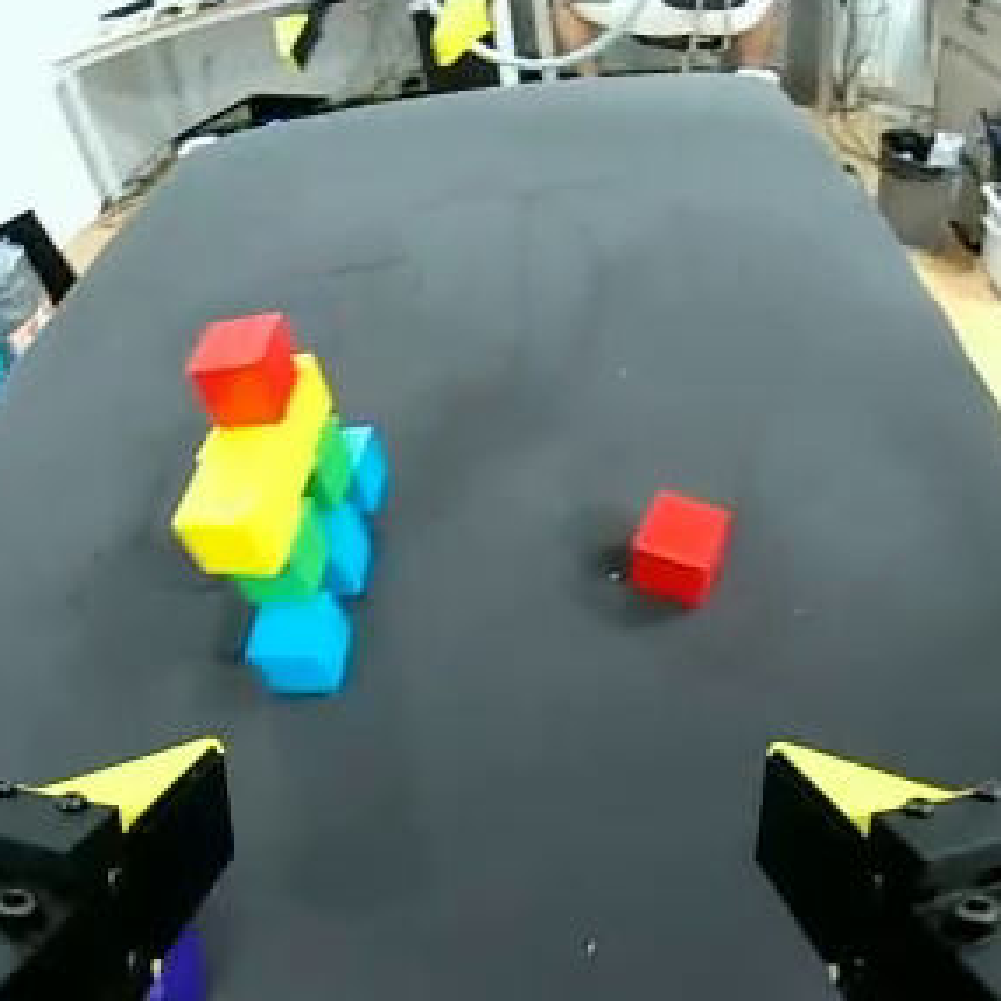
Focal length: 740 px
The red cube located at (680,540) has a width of 3.3 centimetres.
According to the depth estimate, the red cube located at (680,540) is 28.2 centimetres from the camera.
